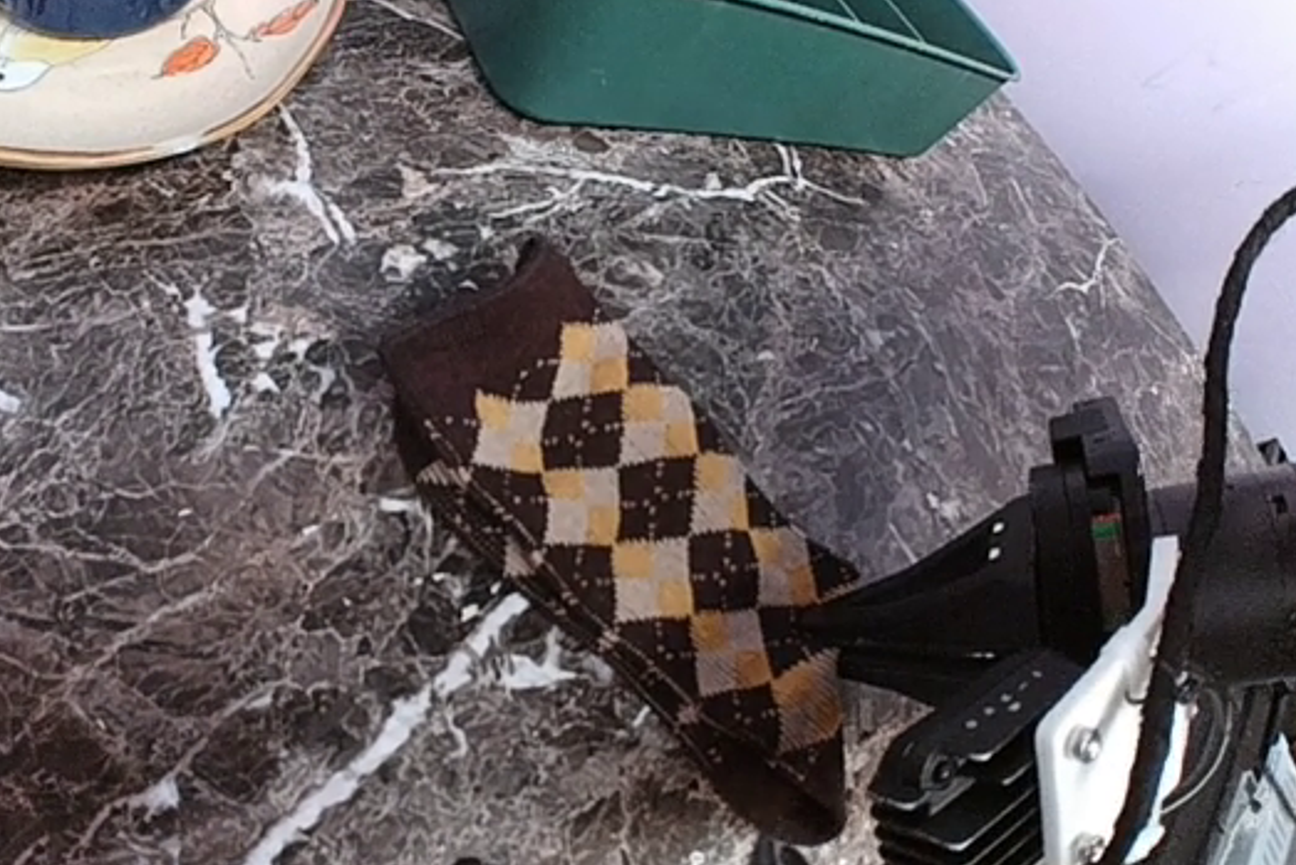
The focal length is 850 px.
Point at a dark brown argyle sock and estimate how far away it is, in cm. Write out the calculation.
Location: (548, 444)
Endpoints: (435, 317), (841, 752)
Apparent span = √((841 − 435)² + (752 − 317)²) = 595 px
Actual span ≈ 16.6 cm
Distance = focal length × actual span ÷ apparent span = 850 × 16.6 ÷ 595 = 23.7 cm
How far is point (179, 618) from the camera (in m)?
0.176
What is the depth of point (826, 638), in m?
0.234
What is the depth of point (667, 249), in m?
0.315
